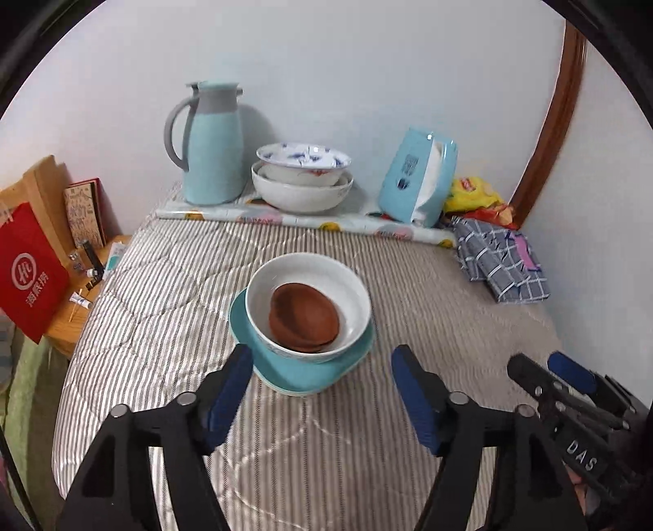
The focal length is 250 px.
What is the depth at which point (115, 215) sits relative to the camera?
55.3 cm

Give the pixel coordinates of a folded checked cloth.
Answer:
(502, 261)

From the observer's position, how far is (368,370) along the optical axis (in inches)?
11.17

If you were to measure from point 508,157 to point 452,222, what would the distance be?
0.365 metres

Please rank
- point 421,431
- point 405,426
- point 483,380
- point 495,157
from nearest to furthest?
point 421,431
point 405,426
point 483,380
point 495,157

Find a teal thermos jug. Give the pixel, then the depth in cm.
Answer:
(212, 147), 36.7 cm

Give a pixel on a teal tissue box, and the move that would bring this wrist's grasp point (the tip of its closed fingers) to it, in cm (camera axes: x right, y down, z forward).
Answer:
(416, 175), offset (18.3, -24.7, 30.2)

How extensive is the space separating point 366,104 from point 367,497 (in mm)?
666

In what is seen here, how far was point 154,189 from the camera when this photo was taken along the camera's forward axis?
1.727 feet

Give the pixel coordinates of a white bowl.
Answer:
[351,304]

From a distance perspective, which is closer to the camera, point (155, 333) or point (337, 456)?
point (337, 456)

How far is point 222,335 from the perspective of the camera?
0.281 metres

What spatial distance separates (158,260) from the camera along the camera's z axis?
1.111ft

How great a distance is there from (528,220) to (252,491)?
0.944 m

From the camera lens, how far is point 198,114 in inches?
12.63

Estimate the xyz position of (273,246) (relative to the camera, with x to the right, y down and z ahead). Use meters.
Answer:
(-0.080, -0.061, 0.398)

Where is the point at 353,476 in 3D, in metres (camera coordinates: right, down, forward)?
(0.031, 0.192, 0.197)

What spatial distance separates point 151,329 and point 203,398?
0.852ft

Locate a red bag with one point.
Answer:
(29,273)

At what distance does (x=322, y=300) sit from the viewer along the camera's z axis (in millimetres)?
264

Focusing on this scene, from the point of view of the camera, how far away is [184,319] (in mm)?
283

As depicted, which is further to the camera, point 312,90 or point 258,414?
point 312,90
